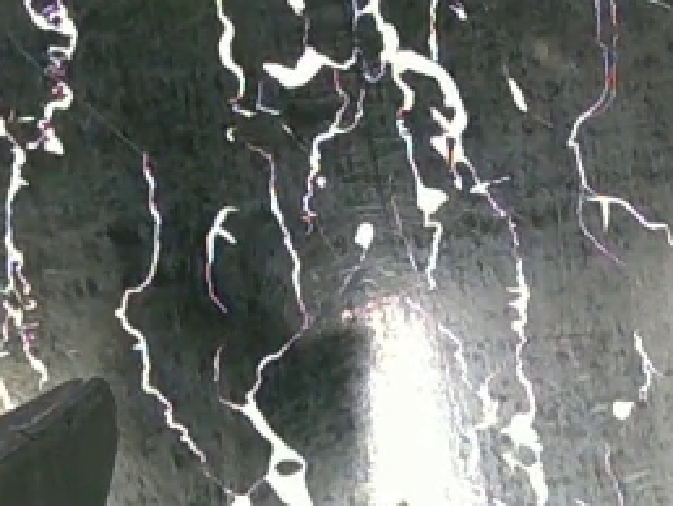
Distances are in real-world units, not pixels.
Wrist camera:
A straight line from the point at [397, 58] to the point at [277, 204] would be 2.1 inches long.
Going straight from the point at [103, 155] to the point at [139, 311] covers 1.6 inches.
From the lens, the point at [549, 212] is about 11.3 inches away.
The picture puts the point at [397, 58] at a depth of 11.1 inches.
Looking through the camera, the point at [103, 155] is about 10.6 inches away.
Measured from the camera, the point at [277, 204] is 10.8 inches away.
